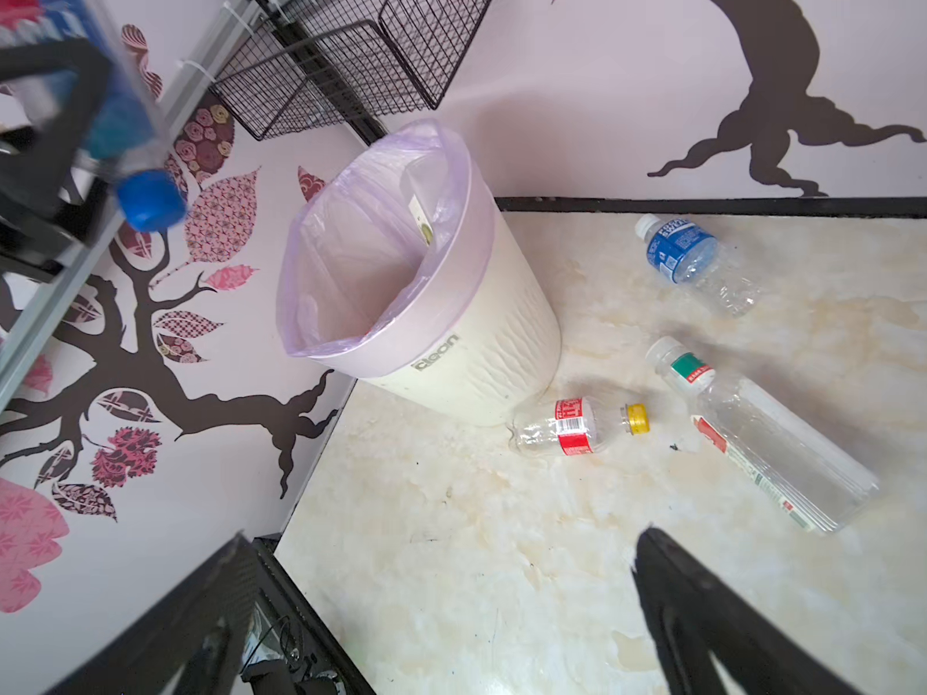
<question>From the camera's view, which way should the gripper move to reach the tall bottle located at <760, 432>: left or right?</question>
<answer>right</answer>
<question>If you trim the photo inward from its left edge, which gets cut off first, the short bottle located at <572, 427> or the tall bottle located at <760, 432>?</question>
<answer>the short bottle</answer>
